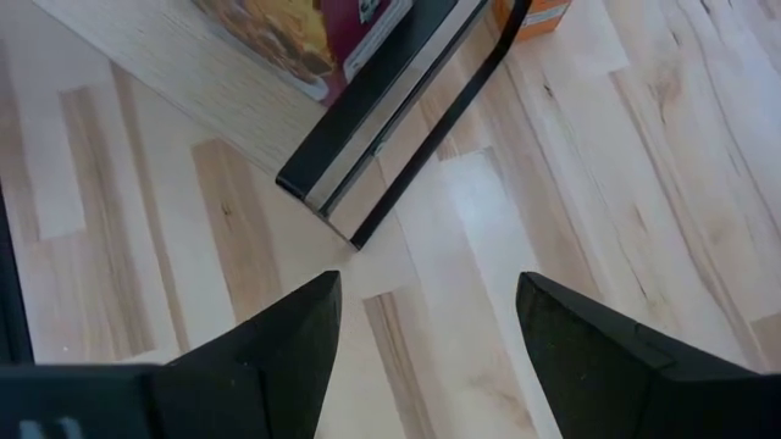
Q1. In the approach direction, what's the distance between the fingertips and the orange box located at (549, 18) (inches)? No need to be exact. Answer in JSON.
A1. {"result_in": 10}

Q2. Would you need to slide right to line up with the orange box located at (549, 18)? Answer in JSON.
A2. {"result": true}

